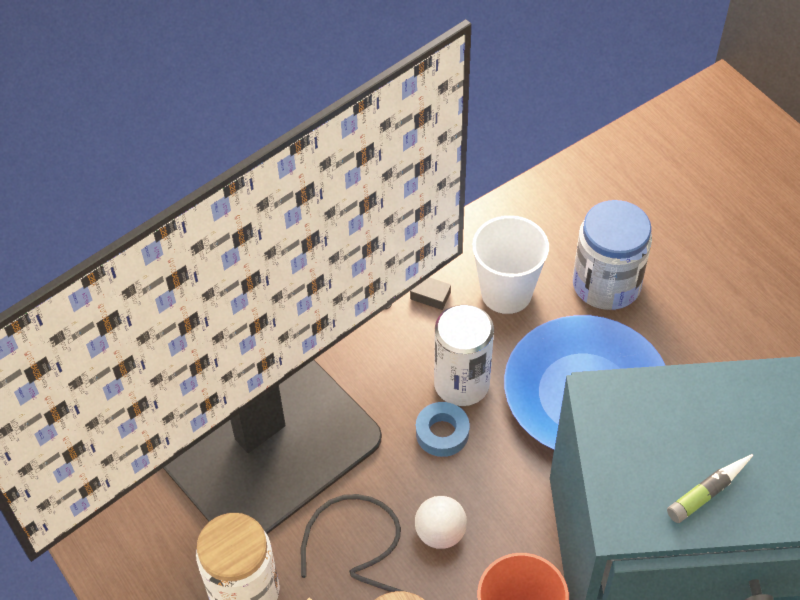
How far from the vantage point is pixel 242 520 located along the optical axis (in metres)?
1.37

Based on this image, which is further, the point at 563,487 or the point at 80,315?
the point at 563,487

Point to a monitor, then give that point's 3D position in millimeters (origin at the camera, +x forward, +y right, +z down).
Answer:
[236, 316], at (1319, -160, 16)

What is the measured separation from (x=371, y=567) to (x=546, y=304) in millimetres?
406

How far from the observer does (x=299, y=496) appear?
59.52 inches

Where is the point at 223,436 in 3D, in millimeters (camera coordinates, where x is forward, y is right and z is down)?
(1557, -203, 157)

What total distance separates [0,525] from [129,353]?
4.465ft

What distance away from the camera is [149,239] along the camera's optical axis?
114.7cm

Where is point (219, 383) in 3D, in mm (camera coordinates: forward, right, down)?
(1379, -184, 85)

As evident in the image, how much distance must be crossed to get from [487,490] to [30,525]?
50.5 centimetres

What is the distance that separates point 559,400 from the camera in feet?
5.20

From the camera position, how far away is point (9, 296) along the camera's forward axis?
274.8cm

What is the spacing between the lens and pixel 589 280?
1624 mm

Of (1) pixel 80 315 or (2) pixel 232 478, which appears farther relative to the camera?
(2) pixel 232 478

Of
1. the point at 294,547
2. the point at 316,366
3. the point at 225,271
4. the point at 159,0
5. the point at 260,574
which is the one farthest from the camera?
the point at 159,0

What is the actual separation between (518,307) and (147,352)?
21.67 inches

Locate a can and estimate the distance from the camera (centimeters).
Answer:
(463,354), 149.0 centimeters

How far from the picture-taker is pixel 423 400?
1592 millimetres

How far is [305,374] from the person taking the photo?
5.260ft
